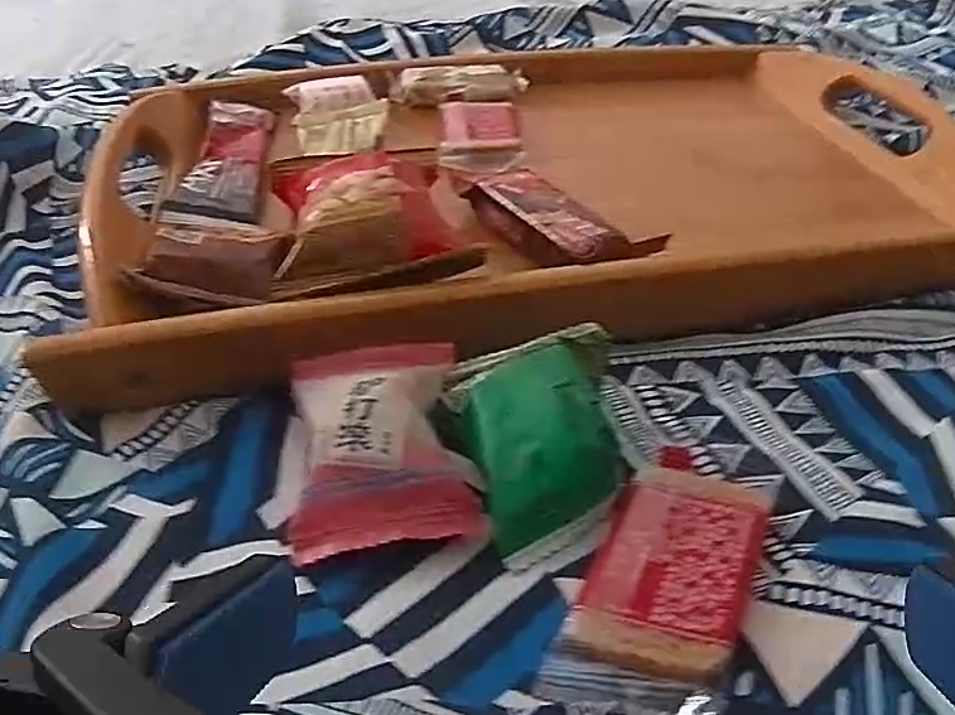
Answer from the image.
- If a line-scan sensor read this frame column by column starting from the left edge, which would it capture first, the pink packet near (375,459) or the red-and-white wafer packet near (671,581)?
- the pink packet
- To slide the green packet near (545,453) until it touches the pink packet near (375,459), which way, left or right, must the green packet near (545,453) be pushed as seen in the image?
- left
